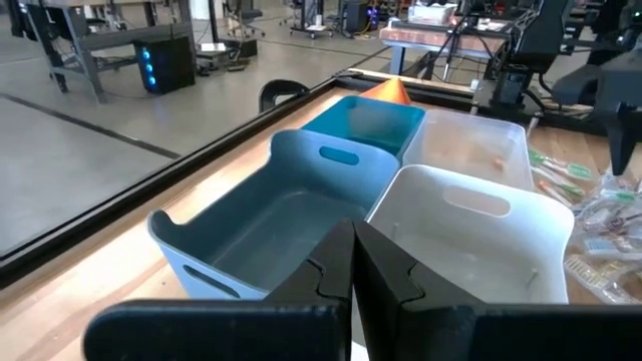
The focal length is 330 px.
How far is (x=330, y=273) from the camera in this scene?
0.069 meters

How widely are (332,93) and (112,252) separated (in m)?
0.543

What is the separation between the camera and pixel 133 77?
11.692 feet

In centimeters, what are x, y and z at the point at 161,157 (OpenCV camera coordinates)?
(-108.0, -16.9, 215.7)

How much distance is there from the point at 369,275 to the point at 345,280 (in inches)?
0.62

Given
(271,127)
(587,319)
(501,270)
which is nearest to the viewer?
(587,319)

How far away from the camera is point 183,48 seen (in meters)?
3.284

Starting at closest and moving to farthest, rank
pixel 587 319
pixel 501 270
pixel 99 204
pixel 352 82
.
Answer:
pixel 587 319 → pixel 501 270 → pixel 99 204 → pixel 352 82

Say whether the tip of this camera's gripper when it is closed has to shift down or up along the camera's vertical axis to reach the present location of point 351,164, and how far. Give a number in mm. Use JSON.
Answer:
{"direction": "up", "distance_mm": 39}

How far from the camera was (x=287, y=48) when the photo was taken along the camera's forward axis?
16.733ft

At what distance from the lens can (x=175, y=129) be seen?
2.534 meters

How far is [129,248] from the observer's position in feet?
1.022

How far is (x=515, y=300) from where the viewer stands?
0.894ft

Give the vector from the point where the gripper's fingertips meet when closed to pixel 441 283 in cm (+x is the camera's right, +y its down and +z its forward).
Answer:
(1.4, 0.1, -4.5)

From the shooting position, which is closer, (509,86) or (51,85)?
(509,86)

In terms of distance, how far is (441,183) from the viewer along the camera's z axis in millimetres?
300

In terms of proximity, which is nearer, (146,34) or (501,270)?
(501,270)

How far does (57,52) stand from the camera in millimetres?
3047

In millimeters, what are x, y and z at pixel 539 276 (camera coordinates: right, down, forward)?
(178, 77, 265)

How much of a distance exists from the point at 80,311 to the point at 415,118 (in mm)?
444

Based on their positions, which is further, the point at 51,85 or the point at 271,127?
the point at 51,85

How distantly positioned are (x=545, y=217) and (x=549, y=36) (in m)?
0.436

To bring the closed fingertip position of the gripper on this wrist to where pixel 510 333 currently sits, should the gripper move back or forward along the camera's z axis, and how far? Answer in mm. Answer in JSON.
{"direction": "back", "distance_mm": 75}

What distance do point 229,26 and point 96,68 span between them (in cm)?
258.9

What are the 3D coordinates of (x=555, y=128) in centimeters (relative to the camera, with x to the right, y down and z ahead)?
(43.5, -10.2, 60.3)

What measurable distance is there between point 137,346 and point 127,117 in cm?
315.9

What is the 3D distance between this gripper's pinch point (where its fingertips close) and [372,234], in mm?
18
